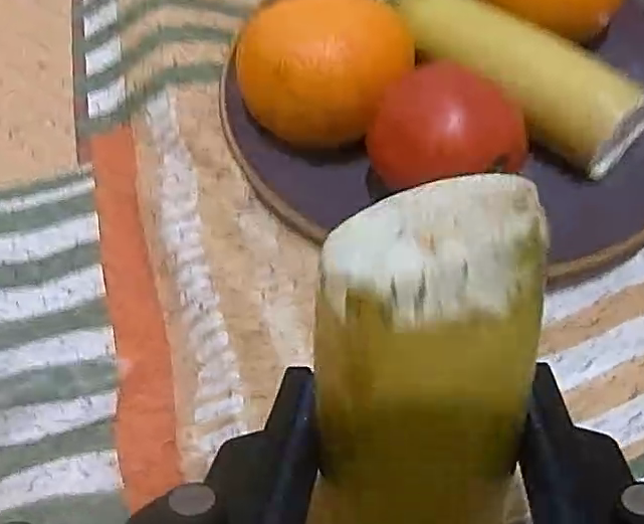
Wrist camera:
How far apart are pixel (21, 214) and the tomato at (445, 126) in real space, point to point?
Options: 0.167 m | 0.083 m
0.167 m

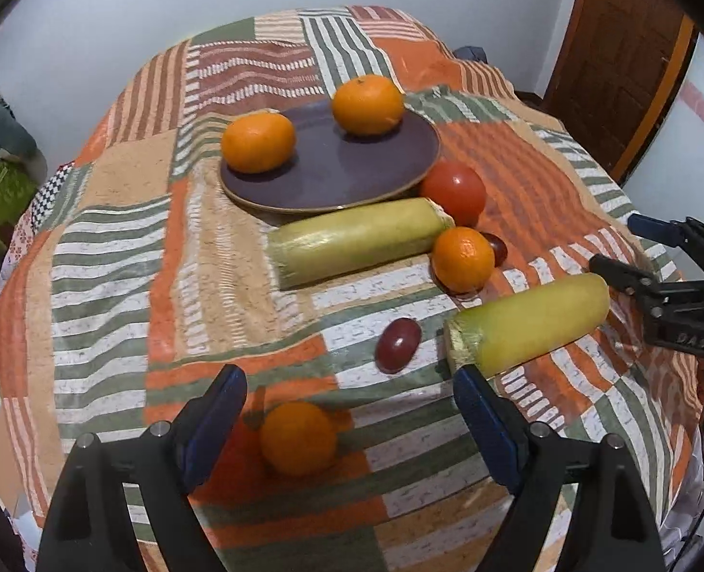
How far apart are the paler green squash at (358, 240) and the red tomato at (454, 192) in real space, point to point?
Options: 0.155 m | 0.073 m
0.073 m

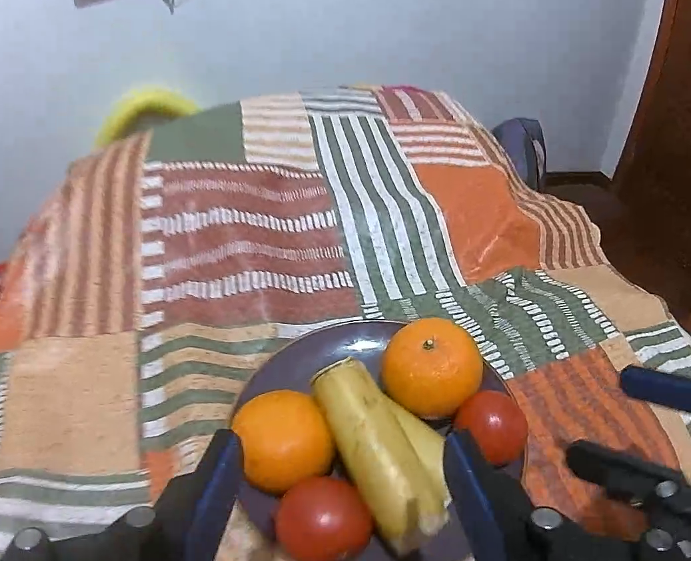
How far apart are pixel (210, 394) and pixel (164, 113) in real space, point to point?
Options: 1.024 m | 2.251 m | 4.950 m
1.024 m

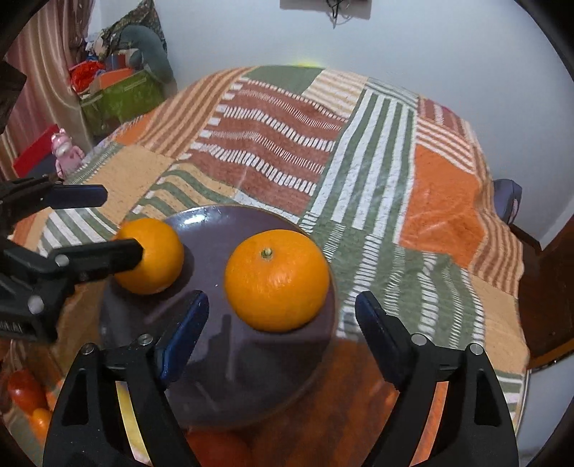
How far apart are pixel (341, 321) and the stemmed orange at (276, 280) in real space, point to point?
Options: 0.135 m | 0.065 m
0.065 m

